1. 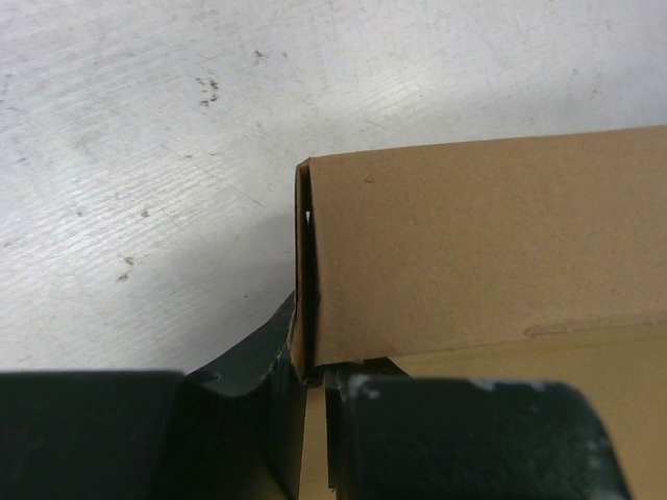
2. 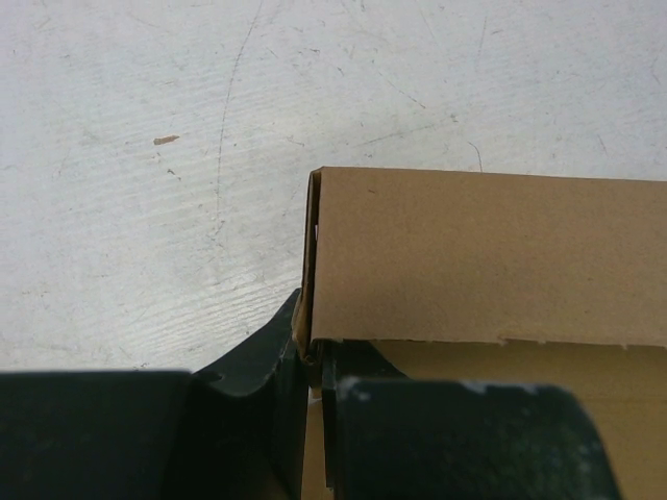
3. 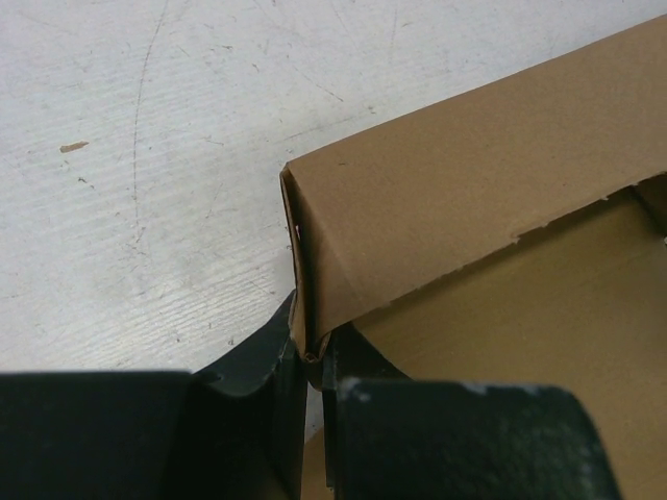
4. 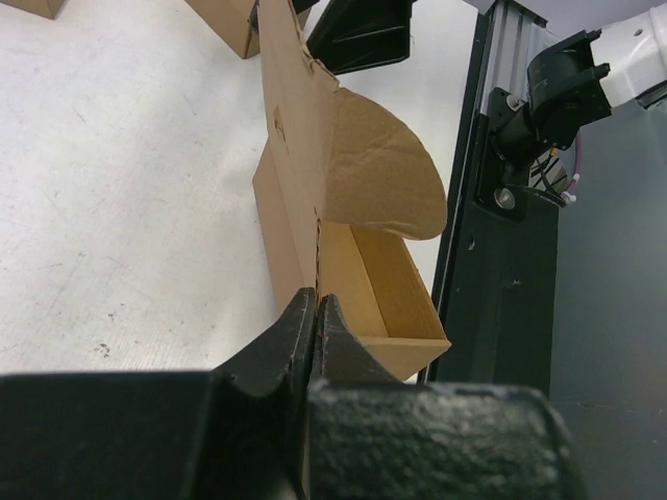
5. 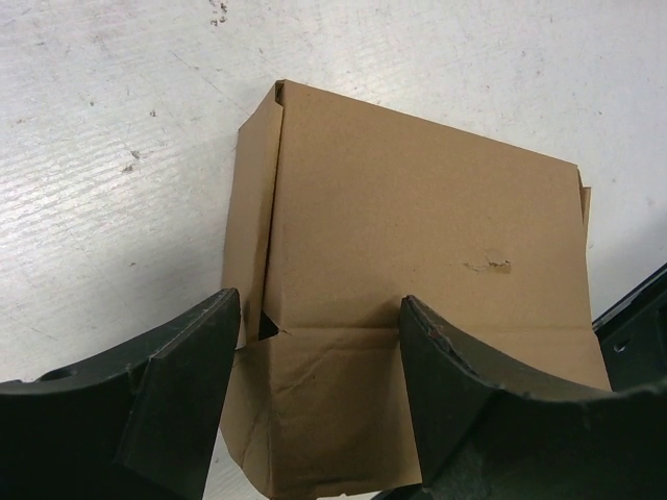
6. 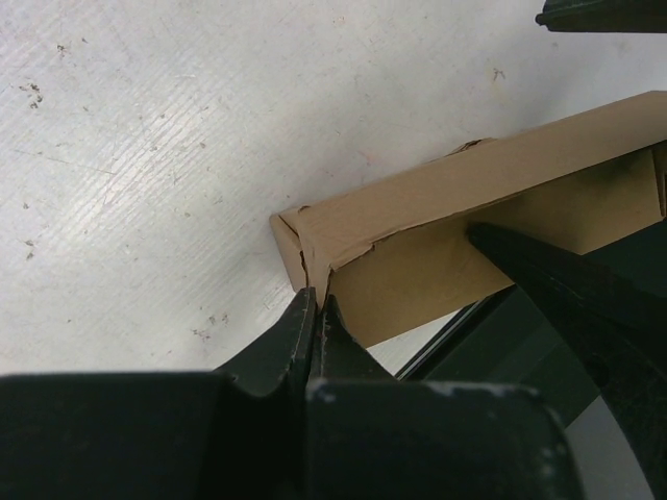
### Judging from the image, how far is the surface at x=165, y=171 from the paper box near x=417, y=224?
0.154 metres.

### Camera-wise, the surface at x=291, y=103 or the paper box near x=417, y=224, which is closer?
The paper box near x=417, y=224.

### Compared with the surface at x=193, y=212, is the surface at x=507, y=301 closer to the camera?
No.

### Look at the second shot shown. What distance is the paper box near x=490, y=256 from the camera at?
0.106 metres.

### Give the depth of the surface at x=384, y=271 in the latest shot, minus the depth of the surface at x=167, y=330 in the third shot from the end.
-0.161 metres.

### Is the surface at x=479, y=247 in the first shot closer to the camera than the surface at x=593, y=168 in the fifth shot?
Yes.

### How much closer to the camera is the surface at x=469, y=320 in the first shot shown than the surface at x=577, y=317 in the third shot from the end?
0.389 metres.

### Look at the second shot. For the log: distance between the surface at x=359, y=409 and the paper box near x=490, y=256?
0.085 metres.

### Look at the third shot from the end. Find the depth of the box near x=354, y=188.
0.114 metres.

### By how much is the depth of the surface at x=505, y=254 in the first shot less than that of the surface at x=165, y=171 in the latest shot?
0.135 metres.

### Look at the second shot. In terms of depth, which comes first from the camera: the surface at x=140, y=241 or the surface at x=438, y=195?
The surface at x=438, y=195.

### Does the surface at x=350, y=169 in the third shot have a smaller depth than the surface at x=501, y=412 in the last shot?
No.

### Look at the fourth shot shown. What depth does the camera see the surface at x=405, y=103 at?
0.507 metres.

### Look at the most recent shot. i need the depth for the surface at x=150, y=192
0.225 metres.

